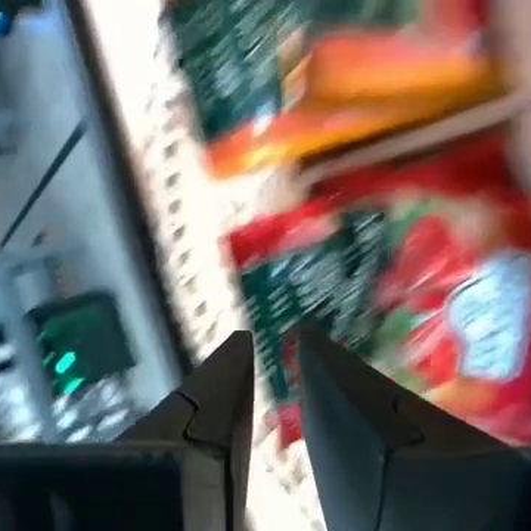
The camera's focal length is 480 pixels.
[request] How much should the hand move up or down, in its own frame, to line up with the red tea sachet seen at (424,309)?
[reply] Up: 0.006 m.
[request] State whether the red tea sachet seen at (424,309) appears left or right of the gripper.
[reply] Right.
[request] How far forward must the end effector still travel before its fingertips draw level with the red tea sachet seen at (424,309)?
[reply] About 0.011 m.
